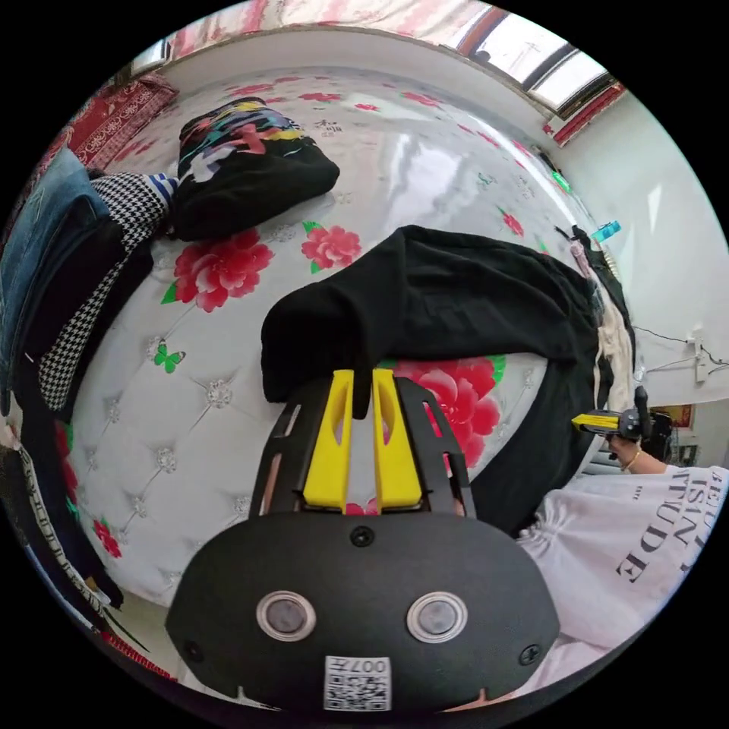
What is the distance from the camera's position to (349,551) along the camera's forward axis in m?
0.04

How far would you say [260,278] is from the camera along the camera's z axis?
0.821 feet

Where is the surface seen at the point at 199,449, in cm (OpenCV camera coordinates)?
(-21.0, 9.9, 20.5)

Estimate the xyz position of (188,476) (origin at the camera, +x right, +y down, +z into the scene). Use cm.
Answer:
(-23.1, 13.8, 19.5)

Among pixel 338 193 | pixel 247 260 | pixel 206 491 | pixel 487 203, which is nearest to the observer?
pixel 206 491

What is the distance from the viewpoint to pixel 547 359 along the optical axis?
0.37m

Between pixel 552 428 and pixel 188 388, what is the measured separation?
2.097ft

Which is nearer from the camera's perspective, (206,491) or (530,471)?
(206,491)

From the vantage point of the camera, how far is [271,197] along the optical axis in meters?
0.21

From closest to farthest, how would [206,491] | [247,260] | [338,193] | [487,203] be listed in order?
[206,491]
[247,260]
[338,193]
[487,203]

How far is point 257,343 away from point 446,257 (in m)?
0.31

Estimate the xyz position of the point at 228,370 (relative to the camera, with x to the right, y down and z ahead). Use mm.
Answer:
(-170, 1, 228)

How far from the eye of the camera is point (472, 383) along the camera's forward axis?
12.10 inches

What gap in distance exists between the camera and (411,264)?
11.94 inches

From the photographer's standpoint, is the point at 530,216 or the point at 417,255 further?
the point at 530,216

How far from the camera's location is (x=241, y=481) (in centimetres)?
21.5

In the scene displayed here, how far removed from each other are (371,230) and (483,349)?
0.858 feet

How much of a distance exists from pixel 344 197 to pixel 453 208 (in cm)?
23.7

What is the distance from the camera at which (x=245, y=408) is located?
0.23 m

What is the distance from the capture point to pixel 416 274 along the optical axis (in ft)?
0.97

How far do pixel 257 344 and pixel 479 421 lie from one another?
1.106 ft

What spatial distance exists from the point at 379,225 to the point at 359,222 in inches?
1.30

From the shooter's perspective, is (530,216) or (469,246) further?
(530,216)
